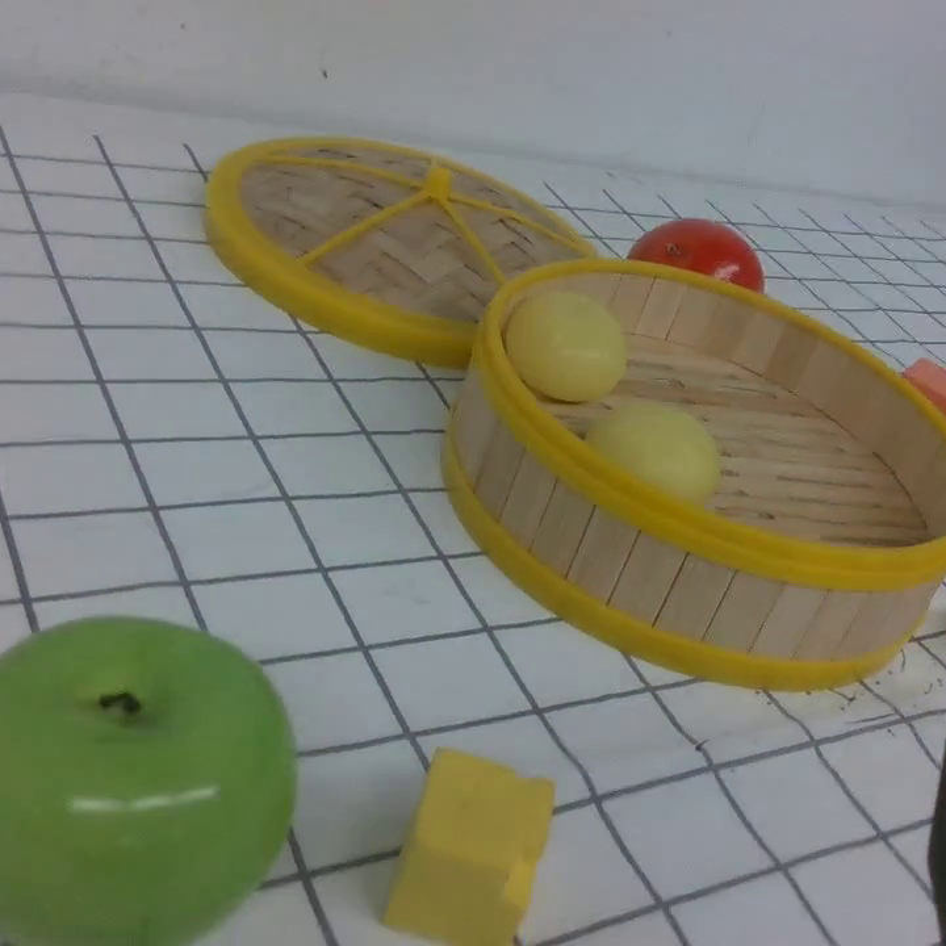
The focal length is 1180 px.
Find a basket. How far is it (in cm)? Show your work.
Pixel: (764, 593)
Edges: (464, 381), (945, 574)
Size in the image = √((945 − 464)² + (574 − 381)²) = 518 px
Physical size ≈ 19.7 cm
Depth = focal length × physical size / size in the image = 1180 × 19.7 / 518 = 44.9 cm
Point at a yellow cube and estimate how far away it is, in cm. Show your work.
Pixel: (472, 852)
Edges: (409, 835), (534, 873)
Size in the image = √((534 − 409)² + (873 − 835)²) = 131 px
Physical size ≈ 3.4 cm
Depth = focal length × physical size / size in the image = 1180 × 3.4 / 131 = 30.6 cm
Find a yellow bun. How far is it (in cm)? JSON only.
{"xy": [565, 346], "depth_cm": 50.9}
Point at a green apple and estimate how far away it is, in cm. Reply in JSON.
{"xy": [116, 750], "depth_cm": 24.8}
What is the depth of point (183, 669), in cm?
27.2
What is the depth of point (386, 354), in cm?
55.4
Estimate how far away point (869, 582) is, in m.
0.423
